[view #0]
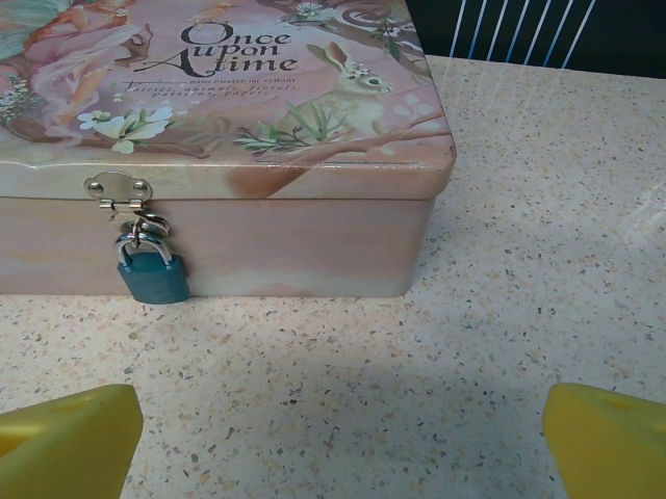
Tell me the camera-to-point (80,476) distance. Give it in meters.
Approximately 0.075 m

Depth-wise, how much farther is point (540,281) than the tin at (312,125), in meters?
Approximately 0.063 m

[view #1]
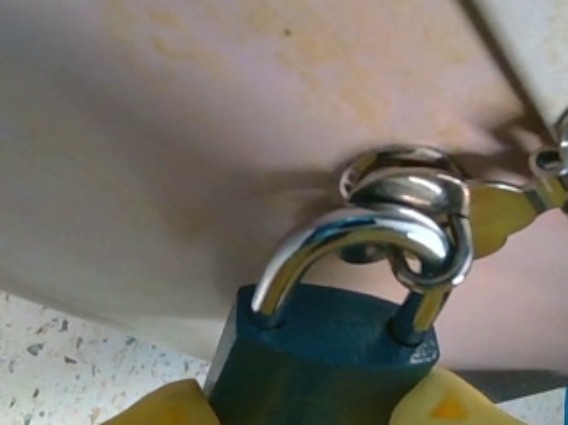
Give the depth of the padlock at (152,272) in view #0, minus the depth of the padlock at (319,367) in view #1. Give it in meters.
0.092 m

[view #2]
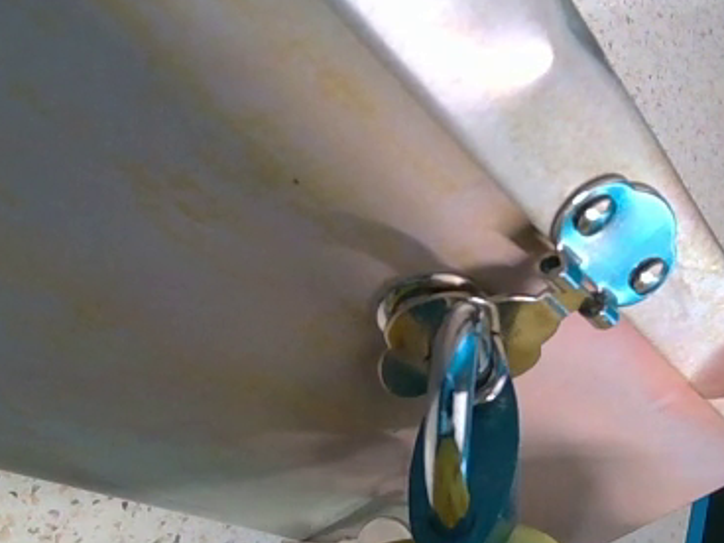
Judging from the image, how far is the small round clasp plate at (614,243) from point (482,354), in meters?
Approximately 0.017 m

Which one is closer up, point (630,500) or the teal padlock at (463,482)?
The teal padlock at (463,482)

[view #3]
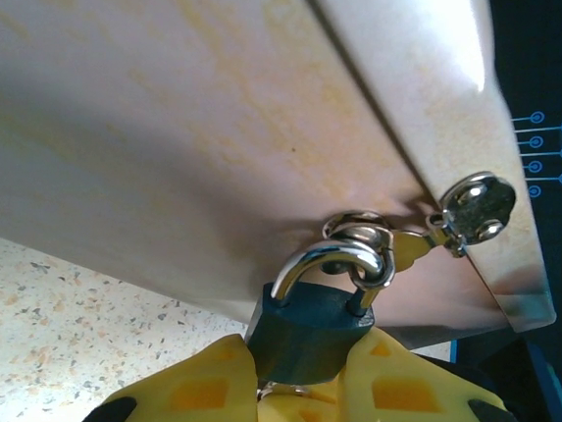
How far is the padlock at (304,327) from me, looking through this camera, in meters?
Approximately 0.075 m

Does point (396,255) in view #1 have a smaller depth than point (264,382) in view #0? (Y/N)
Y

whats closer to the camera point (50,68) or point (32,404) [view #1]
Point (50,68)

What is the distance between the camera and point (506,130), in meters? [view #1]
Approximately 0.066 m

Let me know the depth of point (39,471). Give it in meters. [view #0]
Approximately 0.065 m

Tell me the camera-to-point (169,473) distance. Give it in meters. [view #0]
Approximately 0.154 m

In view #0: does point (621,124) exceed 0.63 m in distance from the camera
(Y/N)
N

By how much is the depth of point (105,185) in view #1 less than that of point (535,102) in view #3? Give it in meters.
0.470 m

